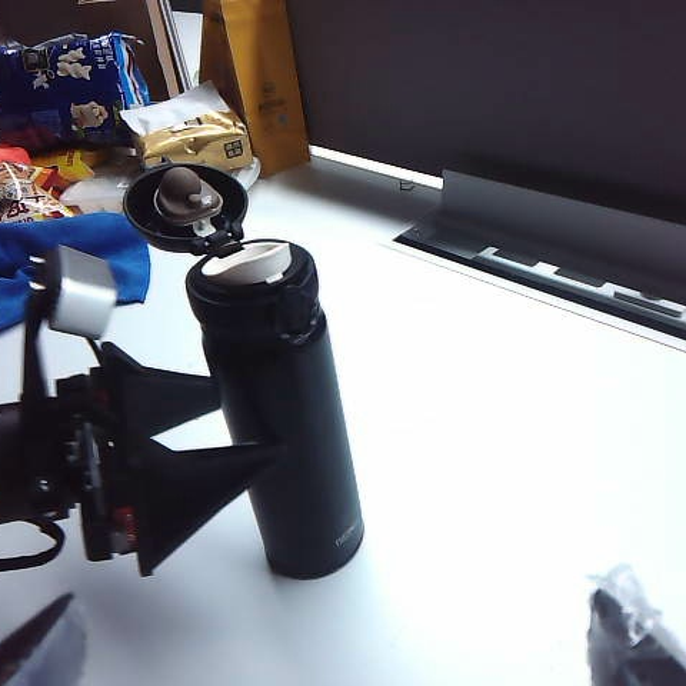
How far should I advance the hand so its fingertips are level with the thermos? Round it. 20 cm
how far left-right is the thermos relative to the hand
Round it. left by 5 cm
